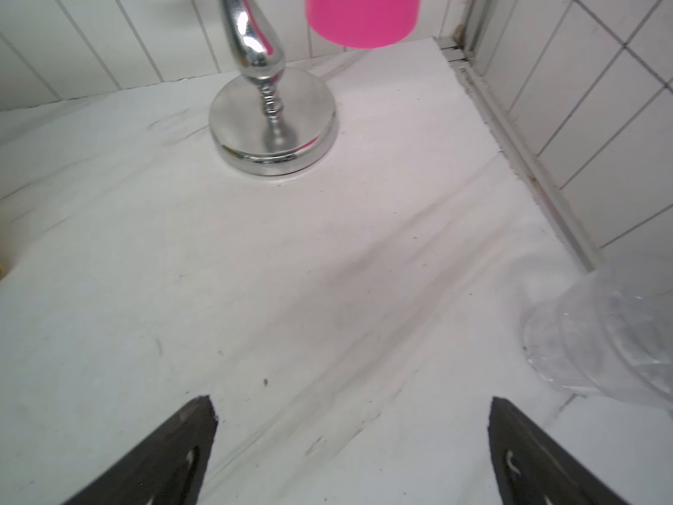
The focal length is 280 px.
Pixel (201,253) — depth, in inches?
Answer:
Depth: 11.0 in.
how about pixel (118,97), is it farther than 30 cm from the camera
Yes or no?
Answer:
Yes
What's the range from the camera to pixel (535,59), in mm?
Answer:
That's 347 mm.
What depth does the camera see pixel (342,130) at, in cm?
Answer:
Looks like 34.4 cm.
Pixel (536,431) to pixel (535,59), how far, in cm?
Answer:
~43.5 cm
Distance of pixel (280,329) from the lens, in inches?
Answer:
It's roughly 9.7 in from the lens.
